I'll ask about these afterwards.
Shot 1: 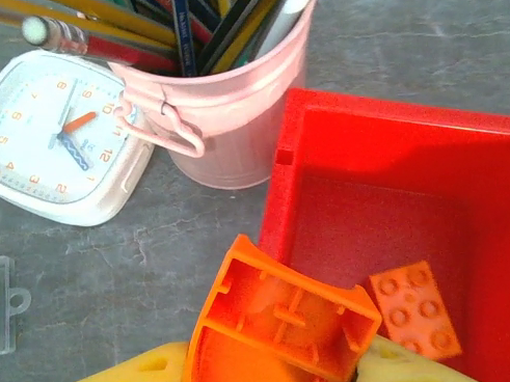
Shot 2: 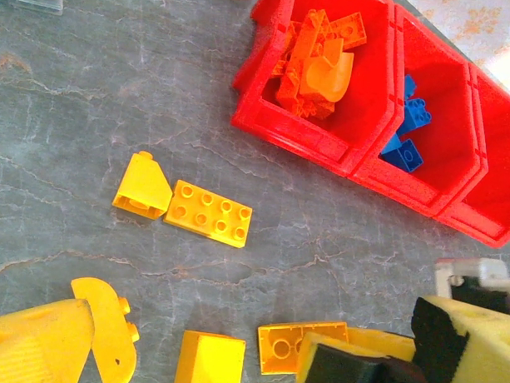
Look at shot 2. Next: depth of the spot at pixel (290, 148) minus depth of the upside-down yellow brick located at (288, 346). 36 mm
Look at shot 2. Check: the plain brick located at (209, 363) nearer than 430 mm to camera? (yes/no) Yes
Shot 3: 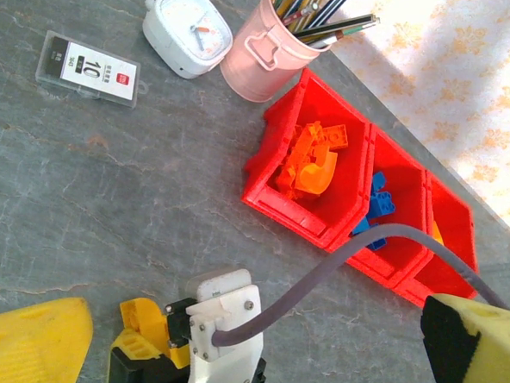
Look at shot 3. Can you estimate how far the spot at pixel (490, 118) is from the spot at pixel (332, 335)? 529 mm
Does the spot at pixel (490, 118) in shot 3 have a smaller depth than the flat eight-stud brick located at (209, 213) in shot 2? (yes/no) No
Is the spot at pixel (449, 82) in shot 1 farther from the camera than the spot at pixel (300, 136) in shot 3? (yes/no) No
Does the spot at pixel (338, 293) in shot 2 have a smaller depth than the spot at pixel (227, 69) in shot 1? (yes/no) No
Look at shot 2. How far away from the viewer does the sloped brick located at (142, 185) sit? 201 mm
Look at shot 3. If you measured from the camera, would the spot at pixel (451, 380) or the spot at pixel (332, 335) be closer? The spot at pixel (451, 380)
